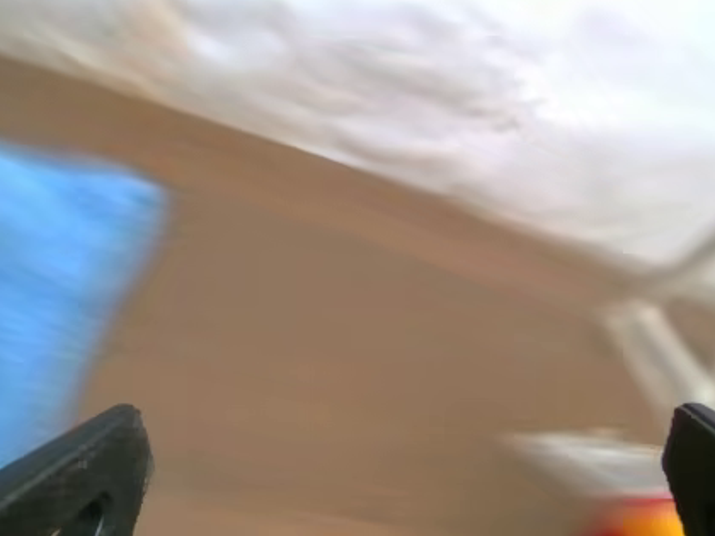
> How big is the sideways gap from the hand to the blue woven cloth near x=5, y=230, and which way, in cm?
left: 24.8
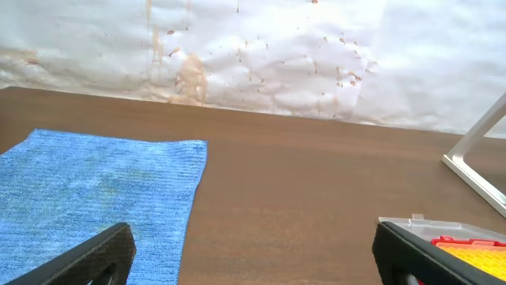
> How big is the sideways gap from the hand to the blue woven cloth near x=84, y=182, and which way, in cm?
left: 23.7
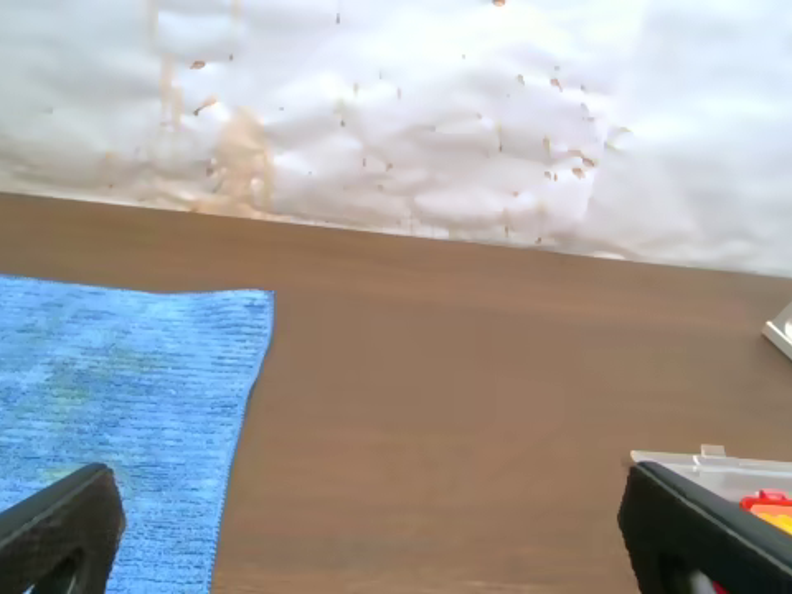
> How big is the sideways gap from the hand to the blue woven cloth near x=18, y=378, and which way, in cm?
left: 23.6
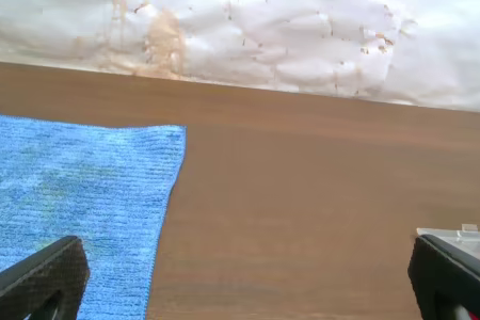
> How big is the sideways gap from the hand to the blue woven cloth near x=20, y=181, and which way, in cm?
left: 23.7
